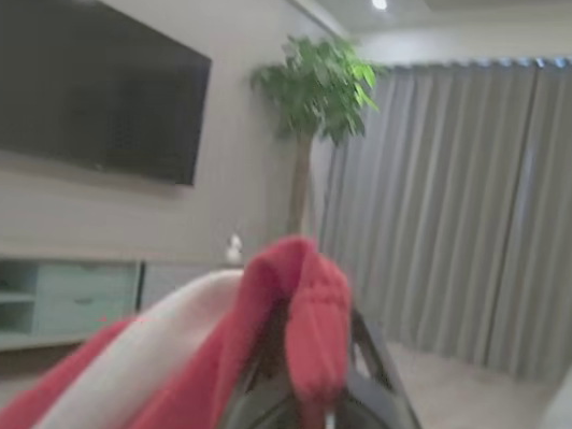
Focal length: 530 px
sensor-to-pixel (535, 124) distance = 3.43 m.
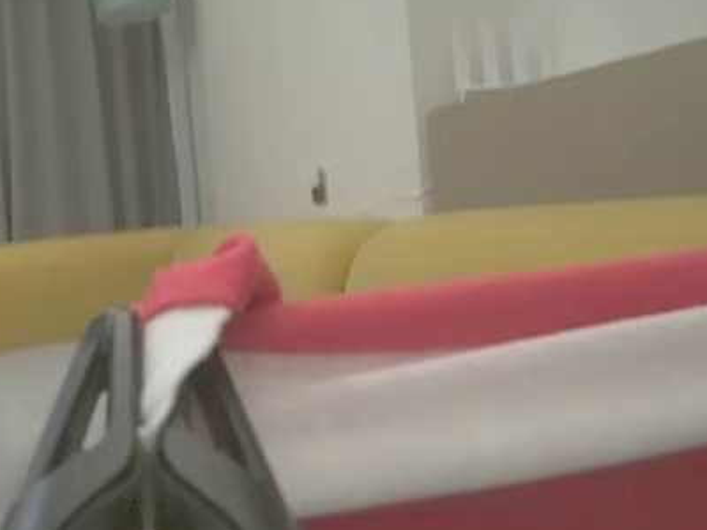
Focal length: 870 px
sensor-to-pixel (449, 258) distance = 1.33 m.
